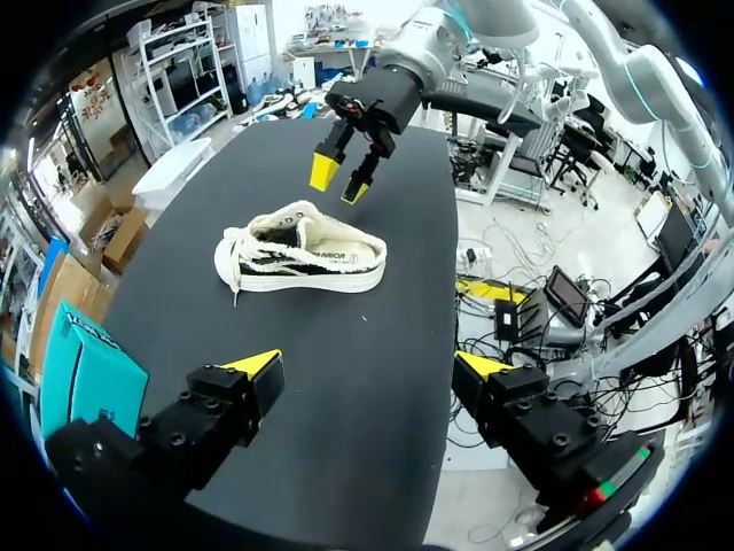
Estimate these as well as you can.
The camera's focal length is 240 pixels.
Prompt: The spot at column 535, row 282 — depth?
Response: 1.239 metres.

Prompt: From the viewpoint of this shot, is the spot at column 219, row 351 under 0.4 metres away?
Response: Yes.

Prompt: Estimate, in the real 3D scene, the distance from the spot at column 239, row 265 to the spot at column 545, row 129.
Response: 1.981 metres.

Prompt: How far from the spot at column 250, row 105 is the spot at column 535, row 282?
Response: 4.043 metres.

